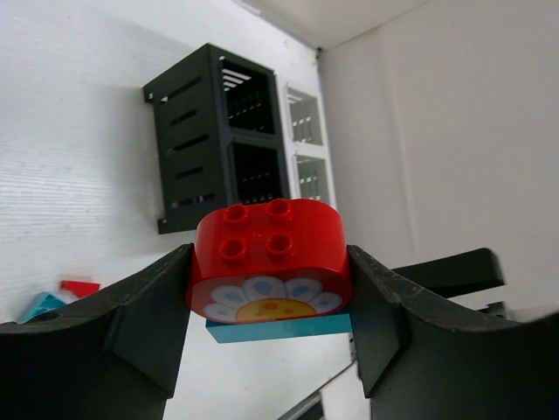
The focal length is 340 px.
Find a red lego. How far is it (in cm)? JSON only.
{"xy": [271, 260], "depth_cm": 11.4}
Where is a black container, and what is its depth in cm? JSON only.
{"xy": [218, 122], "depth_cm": 34.7}
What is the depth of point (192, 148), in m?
0.372
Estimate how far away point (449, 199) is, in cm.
67.4
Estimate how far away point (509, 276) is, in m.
0.616
